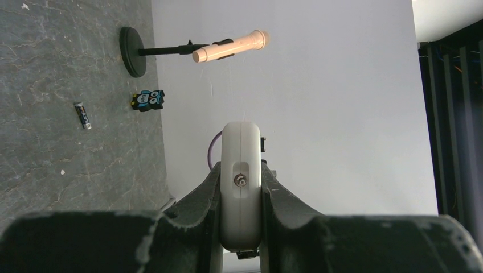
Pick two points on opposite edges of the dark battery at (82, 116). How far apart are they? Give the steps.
Actual size ≈ 4.0 cm
Endpoints: (78, 103), (87, 128)
Size in pixels = √((87 - 78)² + (128 - 103)²) = 27 px
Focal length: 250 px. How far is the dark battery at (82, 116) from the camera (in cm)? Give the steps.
Distance from the camera = focal length · actual size / size in pixels = 250 · 4.0 / 27 = 37.0 cm
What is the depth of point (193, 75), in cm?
85.1
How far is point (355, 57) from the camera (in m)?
0.866
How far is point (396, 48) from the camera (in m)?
0.872
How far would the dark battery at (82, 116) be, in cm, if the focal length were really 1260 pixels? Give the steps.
Distance from the camera = focal length · actual size / size in pixels = 1260 · 4.0 / 27 = 186.7 cm
